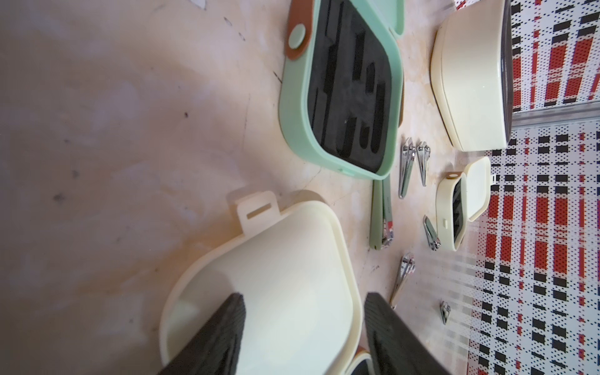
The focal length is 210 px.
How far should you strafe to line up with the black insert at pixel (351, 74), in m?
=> 0.03 to the right
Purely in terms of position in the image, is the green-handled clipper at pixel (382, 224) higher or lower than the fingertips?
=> Higher.
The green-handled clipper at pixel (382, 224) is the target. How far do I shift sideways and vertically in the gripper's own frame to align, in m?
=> 0.07 to the right, 0.02 down
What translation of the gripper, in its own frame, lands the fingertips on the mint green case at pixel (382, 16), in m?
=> 0.06 to the right, 0.12 up, 0.12 forward
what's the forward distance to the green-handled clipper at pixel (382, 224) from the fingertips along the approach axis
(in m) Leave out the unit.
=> 0.09
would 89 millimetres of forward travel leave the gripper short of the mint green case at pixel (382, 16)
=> Yep.
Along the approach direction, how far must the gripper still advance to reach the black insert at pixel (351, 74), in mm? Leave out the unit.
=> 96
